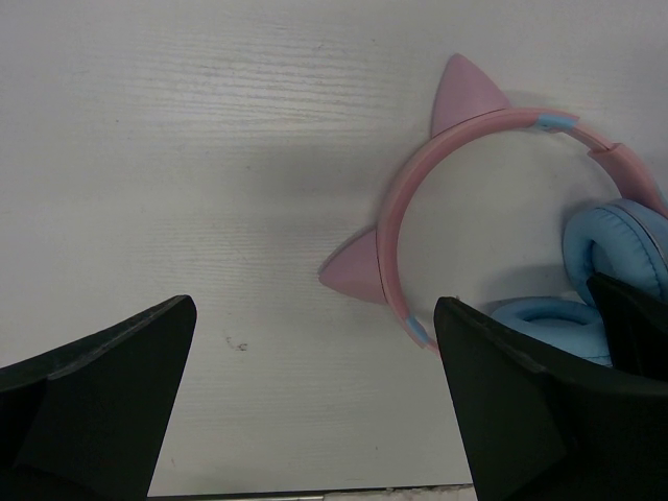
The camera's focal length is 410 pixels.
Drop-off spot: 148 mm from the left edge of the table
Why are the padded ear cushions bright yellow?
The ear cushions aren't yellow; they are light blue.
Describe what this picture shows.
A pair of pink and blue headphones with cat ears lies on a pale surface, with the dark fingers of a gripper reaching in from the bottom.
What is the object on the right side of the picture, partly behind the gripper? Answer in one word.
Headphones
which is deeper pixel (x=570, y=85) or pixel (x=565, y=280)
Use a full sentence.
For pixel (x=570, y=85) versus pixel (x=565, y=280), the deeper object is pixel (x=565, y=280).
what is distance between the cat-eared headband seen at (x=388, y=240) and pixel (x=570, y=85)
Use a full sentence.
In the real scene, the cat-eared headband seen at (x=388, y=240) and pixel (x=570, y=85) are separated by 0.158 m, point to point.
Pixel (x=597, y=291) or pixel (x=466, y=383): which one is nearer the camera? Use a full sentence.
Of pixel (x=597, y=291) and pixel (x=466, y=383), the shallower in depth is pixel (x=466, y=383).
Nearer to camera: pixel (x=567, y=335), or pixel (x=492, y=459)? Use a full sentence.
For pixel (x=567, y=335) versus pixel (x=492, y=459), closer to the camera is pixel (x=492, y=459).
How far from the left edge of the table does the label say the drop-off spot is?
The label says the drop-off spot is 148 mm from the left edge of the table.
